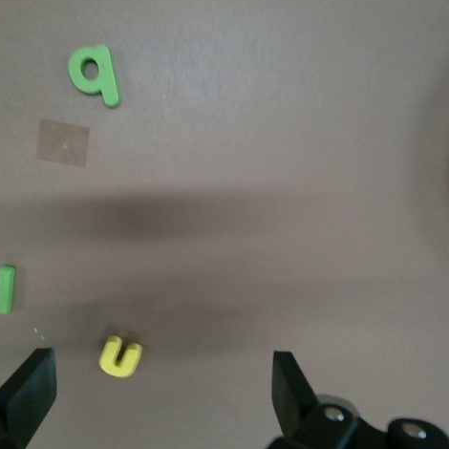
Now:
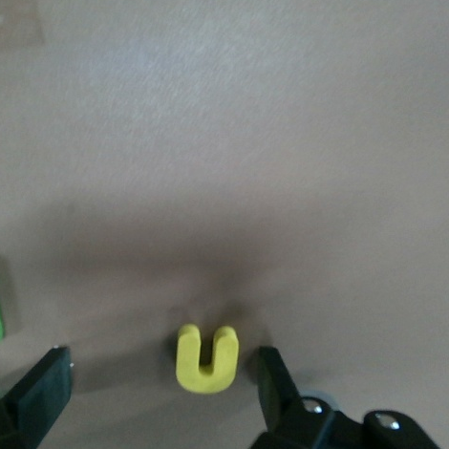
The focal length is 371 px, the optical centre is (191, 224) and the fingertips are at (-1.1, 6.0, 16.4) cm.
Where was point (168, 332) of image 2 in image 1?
[103, 337]
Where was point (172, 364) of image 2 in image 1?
[100, 354]
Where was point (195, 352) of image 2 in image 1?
[114, 352]
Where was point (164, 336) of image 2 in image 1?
[100, 339]
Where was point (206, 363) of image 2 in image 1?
[118, 359]
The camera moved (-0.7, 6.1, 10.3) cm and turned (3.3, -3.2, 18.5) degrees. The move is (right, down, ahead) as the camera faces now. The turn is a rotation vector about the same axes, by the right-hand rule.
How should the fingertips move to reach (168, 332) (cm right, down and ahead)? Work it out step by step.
In image 1: (103, 337)
Lens distortion: small
Without the rotation = (103, 337) rotated by (-3.3, 3.2, -18.5) degrees = (167, 379)
Disparity in y = 379 − 332 = 47 px
Pixels from centre = 379 − 224 = 155 px
Depth = (focal length × move down − pixels from centre × move ahead) ÷ disparity = (371 × 6.1 − 155 × 10.3) ÷ 47 = (2263.1 − 1596.5) ÷ 47 = 666.6 ÷ 47 = 14.2 cm
Right of the camera = (x − centre x) × depth ÷ focal length = (168 − 191) × 14.2 ÷ 371 = -0.9 cm
Down from the camera = (y − centre y) × depth ÷ focal length = (332 − 224) × 14.2 ÷ 371 = 4.1 cm
Offset = (right, down, depth) − fingertips = (-0.9, 4.1, 14.2) − (-1.1, 6.0, 16.4) = (0.2, -1.9, -2.2) cm
Between the fingers? no
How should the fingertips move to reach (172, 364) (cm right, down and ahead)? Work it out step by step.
In image 1: (100, 354)
Lens distortion: small
Without the rotation = (100, 354) rotated by (-3.3, 3.2, -18.5) degrees = (169, 396)
Disparity in y = 396 − 364 = 32 px
Pixels from centre = 396 − 224 = 172 px
Depth = (focal length × move down − pixels from centre × move ahead) ÷ disparity = (371 × 6.1 − 172 × 10.3) ÷ 32 = (2263.1 − 1771.6) ÷ 32 = 491.5 ÷ 32 = 15.4 cm
Right of the camera = (x − centre x) × depth ÷ focal length = (172 − 191) × 15.4 ÷ 371 = -0.8 cm
Down from the camera = (y − centre y) × depth ÷ focal length = (364 − 224) × 15.4 ÷ 371 = 5.8 cm
Offset = (right, down, depth) − fingertips = (-0.8, 5.8, 15.4) − (-1.1, 6.0, 16.4) = (0.3, -0.2, -1.0) cm
Between the fingers? yes
